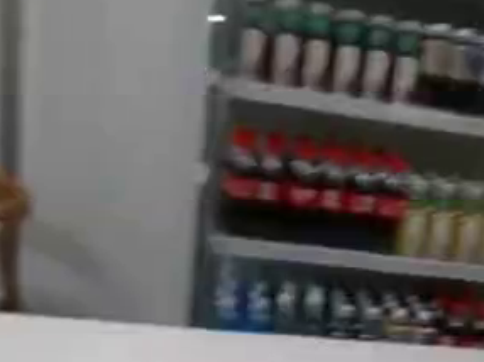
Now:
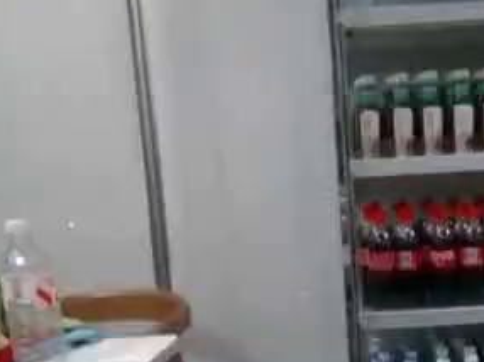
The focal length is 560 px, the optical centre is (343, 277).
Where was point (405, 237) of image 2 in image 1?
[270, 168]
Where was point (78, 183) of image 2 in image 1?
out of view
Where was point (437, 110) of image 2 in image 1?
[323, 46]
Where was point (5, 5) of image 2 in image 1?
out of view
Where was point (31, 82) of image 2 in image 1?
out of view
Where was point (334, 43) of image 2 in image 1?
out of view
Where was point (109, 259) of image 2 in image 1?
out of view
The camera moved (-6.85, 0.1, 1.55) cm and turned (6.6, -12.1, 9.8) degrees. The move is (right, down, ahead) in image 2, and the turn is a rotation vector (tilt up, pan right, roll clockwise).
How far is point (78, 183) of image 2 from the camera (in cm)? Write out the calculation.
In image 1: out of view, so can't triangulate
Depth by eye ~ 187.7 cm
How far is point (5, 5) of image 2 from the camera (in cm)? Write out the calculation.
In image 1: out of view, so can't triangulate
Depth by eye ~ 179.9 cm
